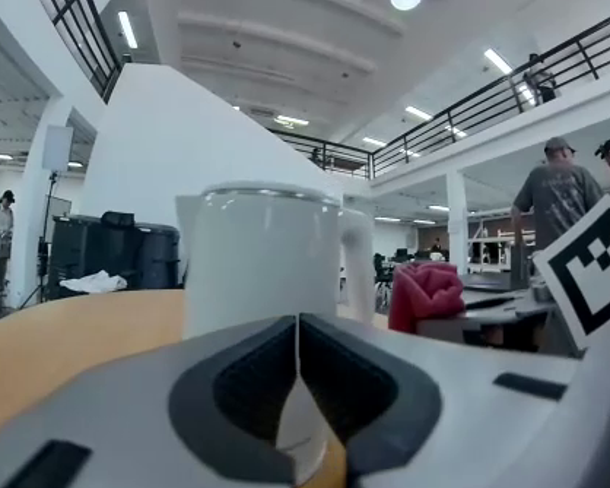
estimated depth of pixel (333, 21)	3.87 m
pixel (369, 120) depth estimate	6.55 m
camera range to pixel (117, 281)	1.58 m
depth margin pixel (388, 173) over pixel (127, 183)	2.81 m
